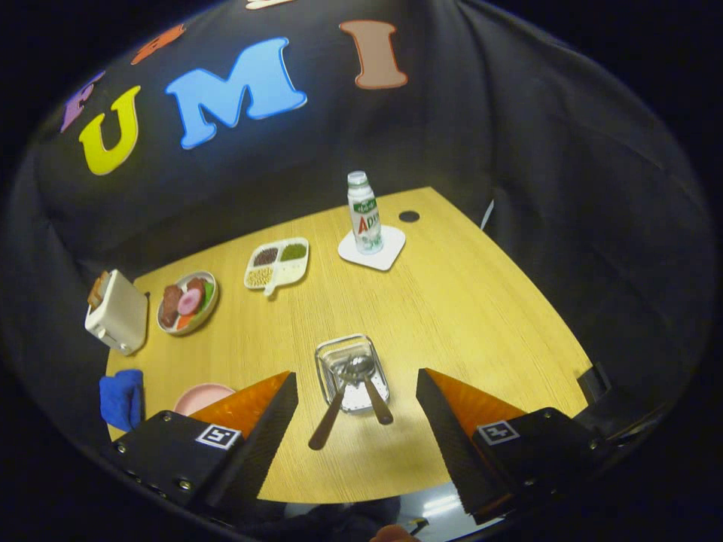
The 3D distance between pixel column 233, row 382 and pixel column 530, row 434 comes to 439 millimeters.
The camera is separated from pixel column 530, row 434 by 52 millimeters.
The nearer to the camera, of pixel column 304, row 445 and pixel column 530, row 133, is pixel column 304, row 445.
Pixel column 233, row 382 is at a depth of 347 millimeters.
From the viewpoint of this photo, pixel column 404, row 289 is 453 millimeters away.
